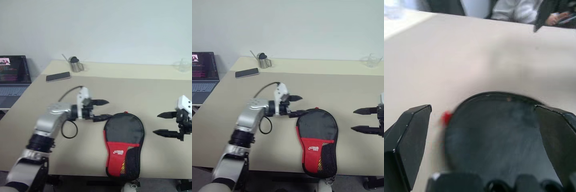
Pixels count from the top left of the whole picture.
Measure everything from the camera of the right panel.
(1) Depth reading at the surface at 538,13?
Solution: 24.8 cm
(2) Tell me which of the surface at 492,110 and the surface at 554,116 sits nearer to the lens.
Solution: The surface at 554,116
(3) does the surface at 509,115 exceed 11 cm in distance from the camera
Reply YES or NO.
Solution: YES
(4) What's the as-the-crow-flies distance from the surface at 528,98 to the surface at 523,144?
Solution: 9.2 cm
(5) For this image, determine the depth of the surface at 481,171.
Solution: 17.1 cm
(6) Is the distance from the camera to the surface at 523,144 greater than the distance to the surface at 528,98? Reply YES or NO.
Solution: NO
